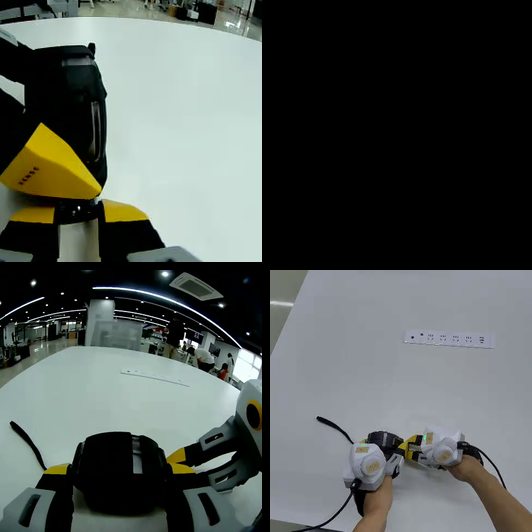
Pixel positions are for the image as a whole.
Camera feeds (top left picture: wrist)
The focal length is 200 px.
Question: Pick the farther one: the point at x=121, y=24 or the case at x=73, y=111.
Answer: the point at x=121, y=24

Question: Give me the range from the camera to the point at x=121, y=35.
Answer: 39.5 centimeters

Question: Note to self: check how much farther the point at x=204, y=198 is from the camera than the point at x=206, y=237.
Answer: 2.4 centimeters

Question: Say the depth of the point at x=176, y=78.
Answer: 29.0 centimeters

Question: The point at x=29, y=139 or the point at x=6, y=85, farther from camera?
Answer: the point at x=6, y=85

